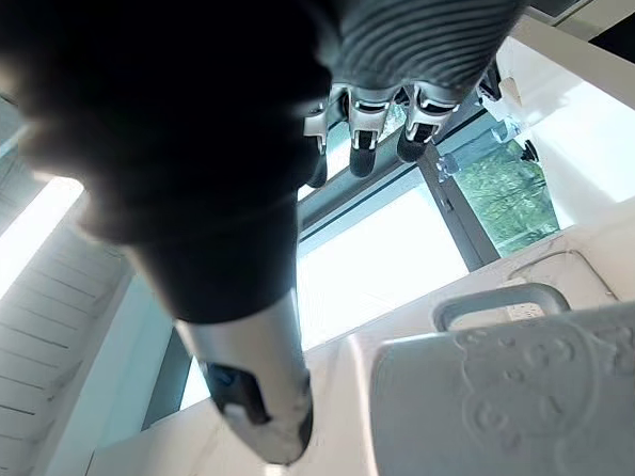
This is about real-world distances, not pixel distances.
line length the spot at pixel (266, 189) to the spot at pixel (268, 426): 56 millimeters
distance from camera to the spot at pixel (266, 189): 65 millimeters
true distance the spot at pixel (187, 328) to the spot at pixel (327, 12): 72 millimeters
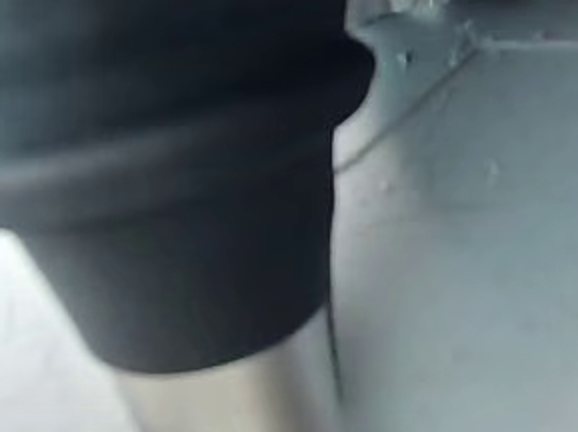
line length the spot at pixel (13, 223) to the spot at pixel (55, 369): 43 millimeters
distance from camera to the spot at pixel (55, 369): 105 millimeters
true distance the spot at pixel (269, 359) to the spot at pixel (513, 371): 35 millimeters
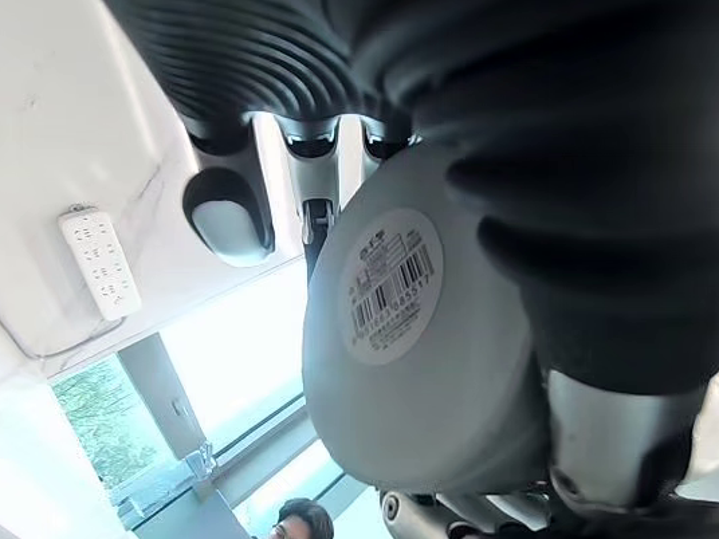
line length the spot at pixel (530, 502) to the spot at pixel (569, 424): 81 millimeters
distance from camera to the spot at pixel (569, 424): 67 millimeters
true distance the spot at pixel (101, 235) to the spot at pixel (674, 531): 902 millimeters
